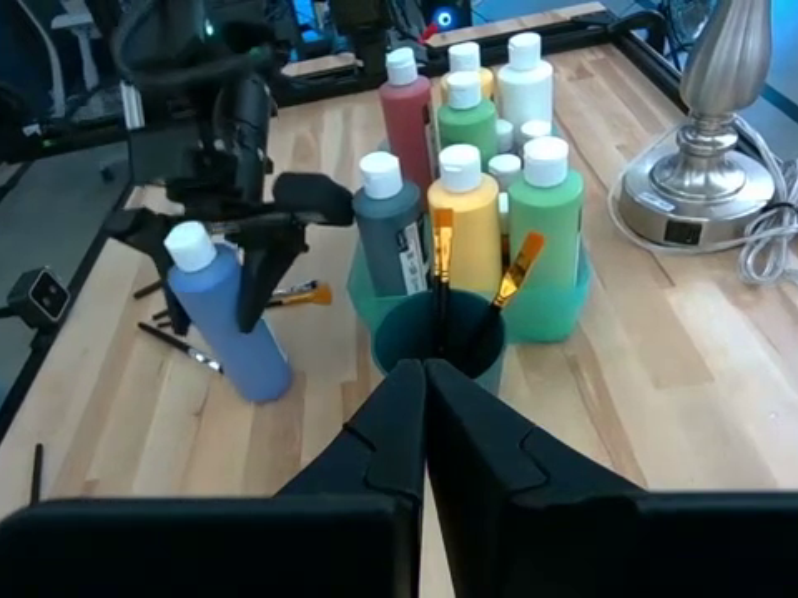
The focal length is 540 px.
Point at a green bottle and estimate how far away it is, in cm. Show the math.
Pixel: (467, 117)
Endpoints: (437, 123), (496, 119)
Size in the image = sqrt((496 - 437)**2 + (123 - 119)**2) = 59 px
True size ~ 4.9 cm
Distance = focal length * true size / size in the image = 540 * 4.9 / 59 = 44.8 cm
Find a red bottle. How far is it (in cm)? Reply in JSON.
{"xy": [408, 88], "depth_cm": 50.2}
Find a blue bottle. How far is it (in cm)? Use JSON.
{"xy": [205, 273], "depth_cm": 35.3}
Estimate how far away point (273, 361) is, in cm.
42.5
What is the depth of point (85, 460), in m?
0.438
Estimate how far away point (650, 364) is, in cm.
40.5
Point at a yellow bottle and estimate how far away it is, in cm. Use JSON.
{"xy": [463, 191], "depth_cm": 36.0}
